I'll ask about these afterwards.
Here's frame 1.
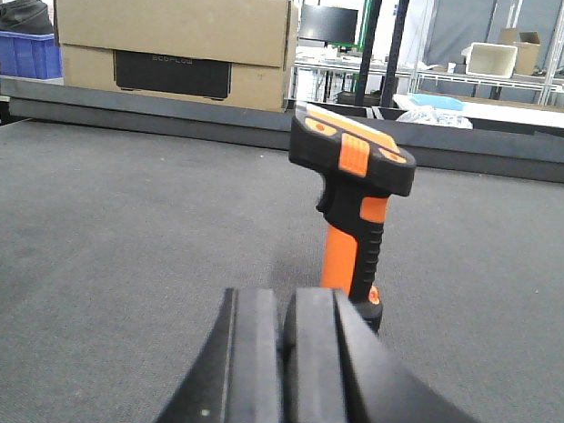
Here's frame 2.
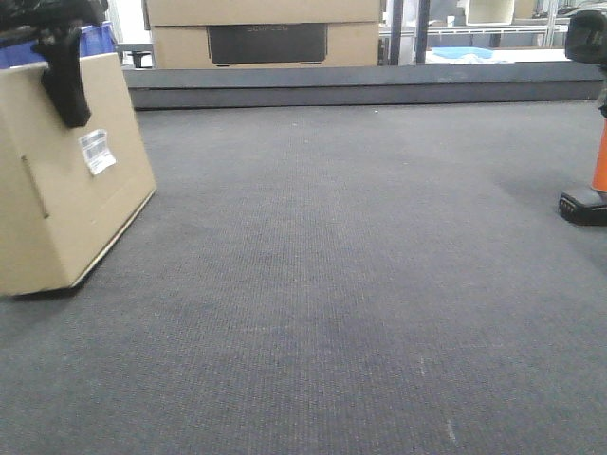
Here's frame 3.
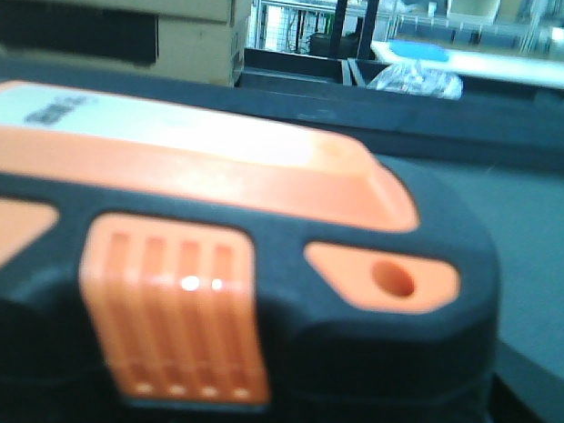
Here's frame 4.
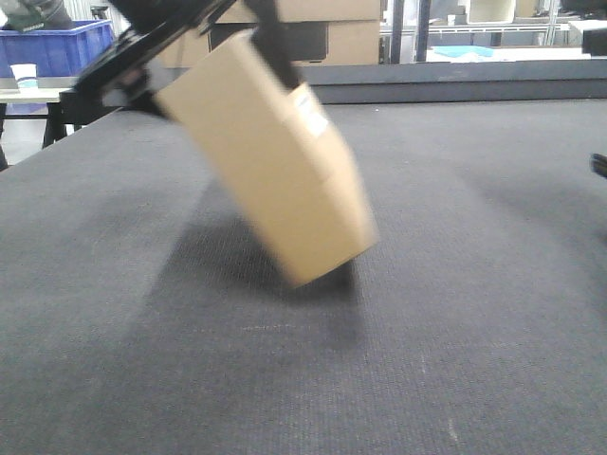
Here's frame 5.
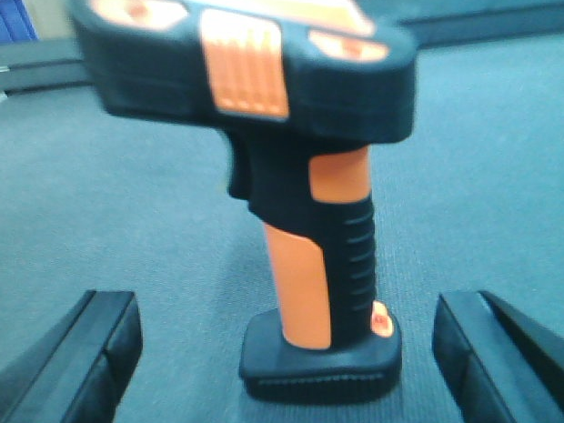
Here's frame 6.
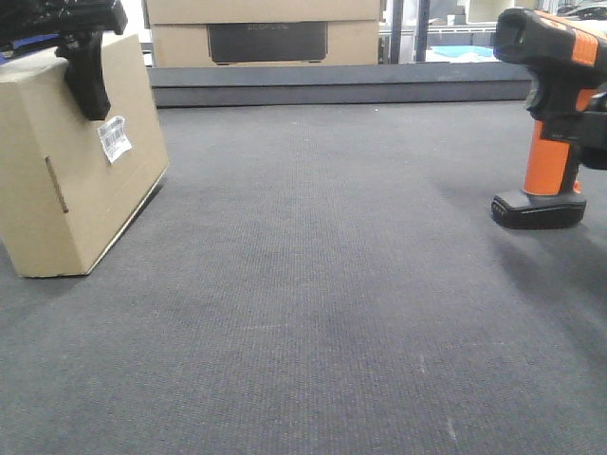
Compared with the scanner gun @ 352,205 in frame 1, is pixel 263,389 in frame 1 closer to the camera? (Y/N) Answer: Y
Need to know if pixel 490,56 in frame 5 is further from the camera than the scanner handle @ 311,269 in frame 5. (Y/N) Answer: Y
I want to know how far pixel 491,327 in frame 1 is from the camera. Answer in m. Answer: approximately 0.418 m
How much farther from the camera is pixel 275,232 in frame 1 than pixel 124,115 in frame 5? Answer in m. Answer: 0.437 m
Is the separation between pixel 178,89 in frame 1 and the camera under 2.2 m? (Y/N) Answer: Y
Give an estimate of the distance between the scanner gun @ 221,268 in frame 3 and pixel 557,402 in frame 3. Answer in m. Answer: approximately 0.053 m
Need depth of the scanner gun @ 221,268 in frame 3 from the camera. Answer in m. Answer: approximately 0.056 m
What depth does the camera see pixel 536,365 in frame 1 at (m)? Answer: approximately 0.373 m
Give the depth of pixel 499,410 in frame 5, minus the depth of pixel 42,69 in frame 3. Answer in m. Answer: -0.620 m
